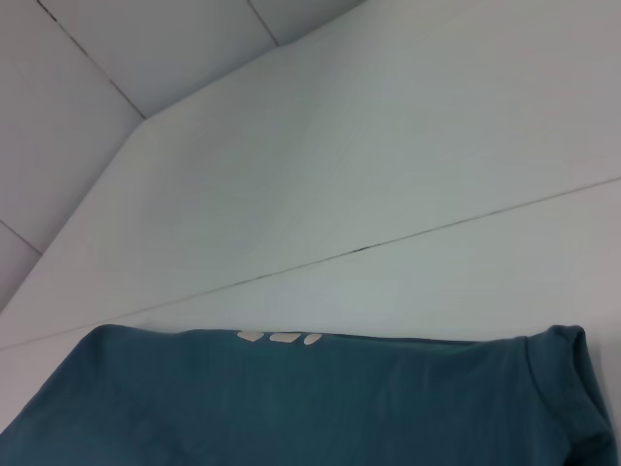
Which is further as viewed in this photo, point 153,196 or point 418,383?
point 153,196

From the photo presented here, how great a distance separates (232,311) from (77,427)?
18.4 centimetres

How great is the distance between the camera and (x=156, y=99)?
4.024 feet

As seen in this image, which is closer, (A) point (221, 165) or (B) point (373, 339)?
(B) point (373, 339)

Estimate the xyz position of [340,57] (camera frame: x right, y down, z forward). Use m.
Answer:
(0.034, -0.253, 0.839)

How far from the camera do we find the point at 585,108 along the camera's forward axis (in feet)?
1.489

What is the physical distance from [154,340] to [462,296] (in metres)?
0.331

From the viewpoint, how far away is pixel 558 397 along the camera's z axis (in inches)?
11.64

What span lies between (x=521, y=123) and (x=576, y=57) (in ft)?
0.268

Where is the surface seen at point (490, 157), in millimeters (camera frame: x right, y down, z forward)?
(142, -63, 480)

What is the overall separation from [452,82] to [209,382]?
376mm

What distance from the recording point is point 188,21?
3.489 feet

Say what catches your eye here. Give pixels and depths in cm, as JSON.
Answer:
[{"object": "lettering", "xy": [279, 338], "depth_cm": 47.5}, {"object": "blue shirt", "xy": [292, 409], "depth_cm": 41.0}]

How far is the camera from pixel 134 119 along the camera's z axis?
125.7cm

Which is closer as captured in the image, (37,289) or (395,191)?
(395,191)

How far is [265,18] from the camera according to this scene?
3.337 feet

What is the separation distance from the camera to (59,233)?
3.456 feet

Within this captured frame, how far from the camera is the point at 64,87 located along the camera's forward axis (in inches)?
44.96
